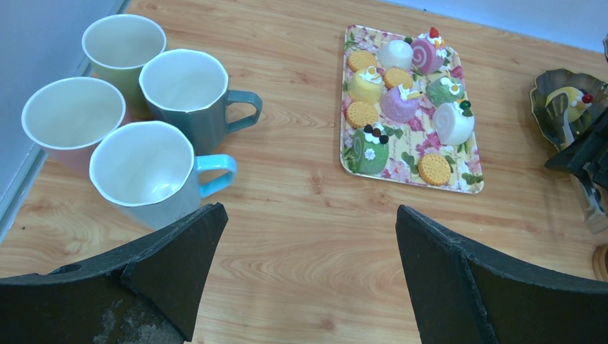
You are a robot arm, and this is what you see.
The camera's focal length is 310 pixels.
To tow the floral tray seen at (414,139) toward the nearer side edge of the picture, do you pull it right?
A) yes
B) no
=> A
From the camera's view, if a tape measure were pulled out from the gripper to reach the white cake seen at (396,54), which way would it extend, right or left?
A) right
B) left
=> A
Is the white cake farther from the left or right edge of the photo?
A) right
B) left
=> B
